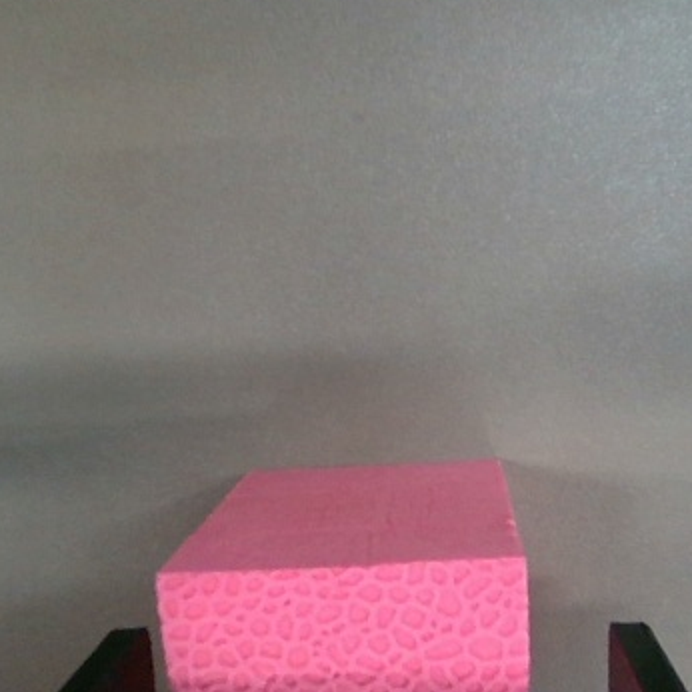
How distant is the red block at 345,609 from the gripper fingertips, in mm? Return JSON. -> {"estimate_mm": 49}
